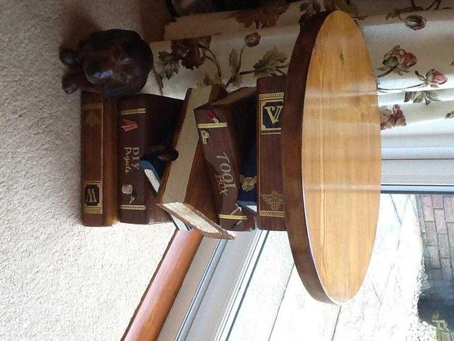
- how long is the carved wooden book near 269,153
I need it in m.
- 0.26 m
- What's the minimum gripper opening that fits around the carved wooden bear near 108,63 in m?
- 0.13 m
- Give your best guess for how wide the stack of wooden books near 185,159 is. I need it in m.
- 0.25 m
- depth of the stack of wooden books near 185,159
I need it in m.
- 1.35 m
